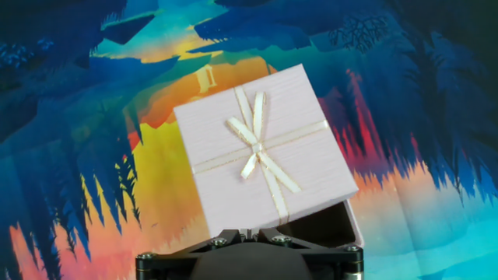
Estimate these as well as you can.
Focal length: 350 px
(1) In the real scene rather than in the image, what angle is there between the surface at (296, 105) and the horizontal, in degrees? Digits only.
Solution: 18
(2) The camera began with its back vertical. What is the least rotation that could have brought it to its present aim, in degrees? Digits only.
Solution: 87
